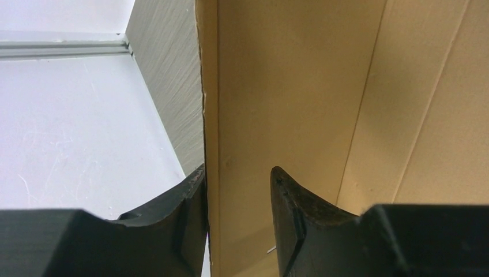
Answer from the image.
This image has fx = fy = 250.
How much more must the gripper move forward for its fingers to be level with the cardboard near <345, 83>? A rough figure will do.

11cm

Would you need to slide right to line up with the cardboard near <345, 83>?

yes

